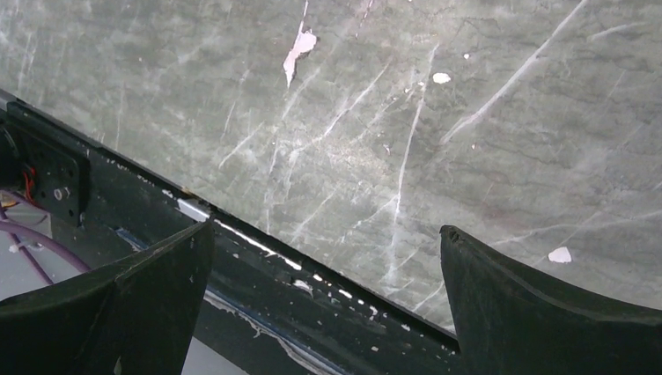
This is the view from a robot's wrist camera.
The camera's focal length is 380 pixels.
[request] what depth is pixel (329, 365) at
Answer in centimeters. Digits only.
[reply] 26.9
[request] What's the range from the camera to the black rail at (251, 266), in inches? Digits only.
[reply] 11.0
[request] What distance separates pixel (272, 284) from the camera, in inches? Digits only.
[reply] 10.9
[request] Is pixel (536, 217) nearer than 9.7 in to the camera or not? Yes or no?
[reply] yes
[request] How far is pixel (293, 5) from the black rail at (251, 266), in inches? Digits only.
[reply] 7.0
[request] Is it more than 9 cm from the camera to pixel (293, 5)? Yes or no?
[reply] yes
